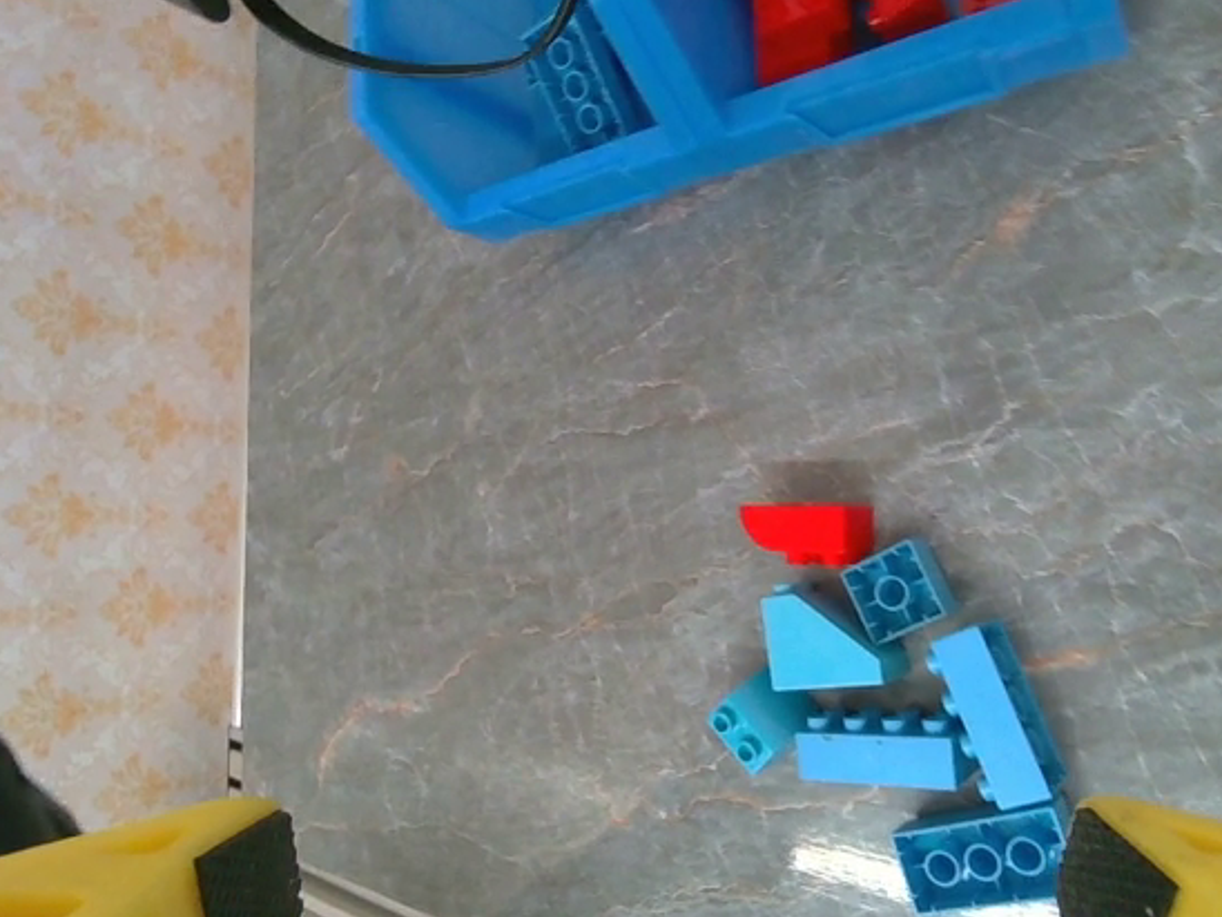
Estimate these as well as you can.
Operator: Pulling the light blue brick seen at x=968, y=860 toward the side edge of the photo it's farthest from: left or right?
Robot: Left.
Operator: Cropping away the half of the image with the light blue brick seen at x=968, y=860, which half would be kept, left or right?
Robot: Left.
